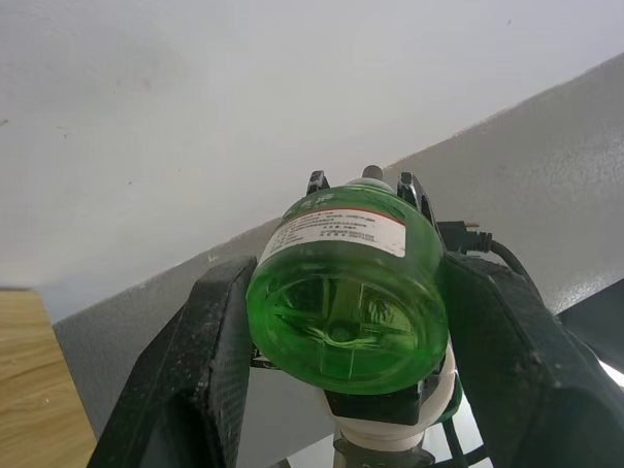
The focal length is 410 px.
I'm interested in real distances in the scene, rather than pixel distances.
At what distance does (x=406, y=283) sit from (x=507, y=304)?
0.061 ft

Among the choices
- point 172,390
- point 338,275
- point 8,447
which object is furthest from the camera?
point 8,447

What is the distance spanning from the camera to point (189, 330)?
0.067 metres

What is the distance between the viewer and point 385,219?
3.71 inches

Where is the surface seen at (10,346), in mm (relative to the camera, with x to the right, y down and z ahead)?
(-300, 112, 403)

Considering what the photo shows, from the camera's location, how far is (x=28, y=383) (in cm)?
40.2

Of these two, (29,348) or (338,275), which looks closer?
(338,275)

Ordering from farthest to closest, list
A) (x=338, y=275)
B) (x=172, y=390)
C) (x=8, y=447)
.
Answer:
(x=8, y=447), (x=338, y=275), (x=172, y=390)

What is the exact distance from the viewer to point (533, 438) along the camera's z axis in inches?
2.37

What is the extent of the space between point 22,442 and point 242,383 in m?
0.413

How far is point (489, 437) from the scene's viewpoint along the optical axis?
7.1 centimetres

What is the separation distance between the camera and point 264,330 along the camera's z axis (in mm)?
92

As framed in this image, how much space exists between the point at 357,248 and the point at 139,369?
45mm

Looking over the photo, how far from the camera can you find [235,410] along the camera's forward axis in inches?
2.85

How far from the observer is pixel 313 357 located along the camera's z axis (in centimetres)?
9.5

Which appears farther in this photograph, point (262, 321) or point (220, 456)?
point (262, 321)

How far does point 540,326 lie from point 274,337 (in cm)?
5.4

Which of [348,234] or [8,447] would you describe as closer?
[348,234]

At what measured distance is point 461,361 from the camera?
3.26 inches

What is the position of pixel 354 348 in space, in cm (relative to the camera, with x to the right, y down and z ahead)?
(0.9, 2.6, 9.1)

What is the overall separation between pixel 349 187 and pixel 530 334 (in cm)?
5.8

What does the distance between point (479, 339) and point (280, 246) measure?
45mm

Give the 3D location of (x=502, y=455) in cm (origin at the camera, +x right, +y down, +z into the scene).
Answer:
(3.1, 3.6, 6.6)
